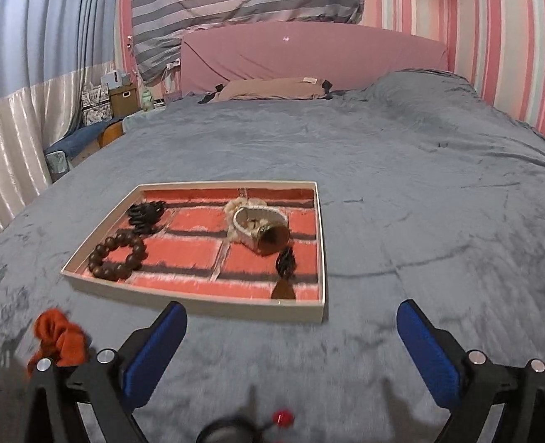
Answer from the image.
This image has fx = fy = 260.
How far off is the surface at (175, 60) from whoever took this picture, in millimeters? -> 1629 millimeters.
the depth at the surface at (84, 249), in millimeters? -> 300 millimeters.
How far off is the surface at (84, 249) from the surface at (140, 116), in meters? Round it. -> 1.74 meters.
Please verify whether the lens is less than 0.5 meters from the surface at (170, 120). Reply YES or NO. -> NO.
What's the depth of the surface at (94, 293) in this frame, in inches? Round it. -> 10 inches.
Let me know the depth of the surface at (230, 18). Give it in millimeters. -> 1435 millimeters.
